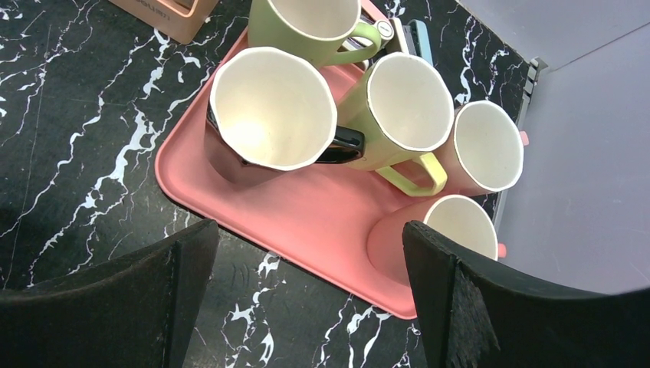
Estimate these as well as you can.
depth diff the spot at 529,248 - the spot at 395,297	7.5cm
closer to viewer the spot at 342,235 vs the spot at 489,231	The spot at 489,231
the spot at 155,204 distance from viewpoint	27.8cm
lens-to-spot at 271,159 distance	30.8cm
